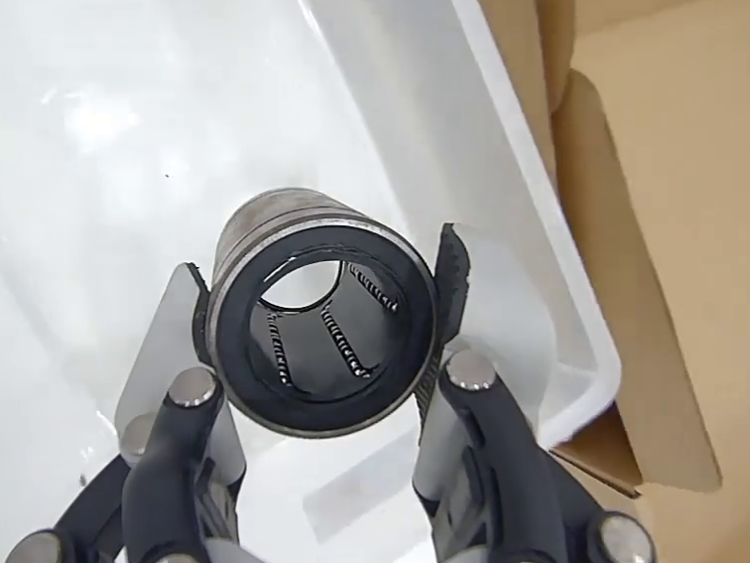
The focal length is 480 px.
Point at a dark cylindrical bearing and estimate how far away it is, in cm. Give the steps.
Position in the image: (330, 362)
Edge pixels: (304, 436), (340, 204)
Size in the image = √((340 − 304)² + (436 − 204)²) = 235 px
Actual size ≈ 4.7 cm
Distance from the camera = focal length × actual size ÷ size in the image = 480 × 4.7 ÷ 235 = 9.6 cm
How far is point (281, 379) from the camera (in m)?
0.097
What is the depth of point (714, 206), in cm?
23.7
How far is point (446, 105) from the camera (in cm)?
19.9
